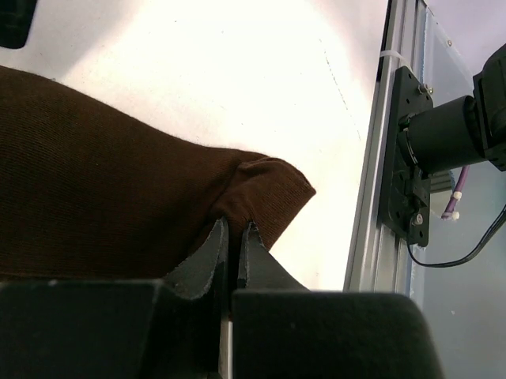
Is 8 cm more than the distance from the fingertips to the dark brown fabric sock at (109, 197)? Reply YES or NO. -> YES
